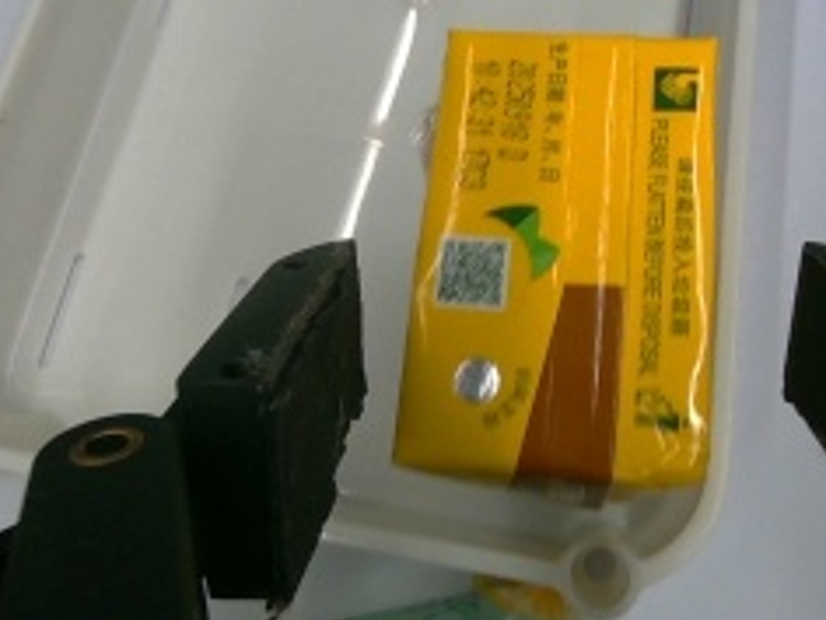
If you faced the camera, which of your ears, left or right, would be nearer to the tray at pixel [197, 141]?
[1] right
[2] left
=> 1
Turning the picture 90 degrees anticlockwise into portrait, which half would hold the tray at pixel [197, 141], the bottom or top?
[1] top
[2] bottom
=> 2
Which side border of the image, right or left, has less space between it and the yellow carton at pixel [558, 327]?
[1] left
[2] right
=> 2
